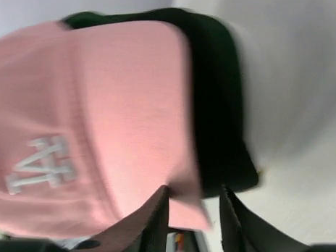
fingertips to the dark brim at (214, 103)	5.2 cm
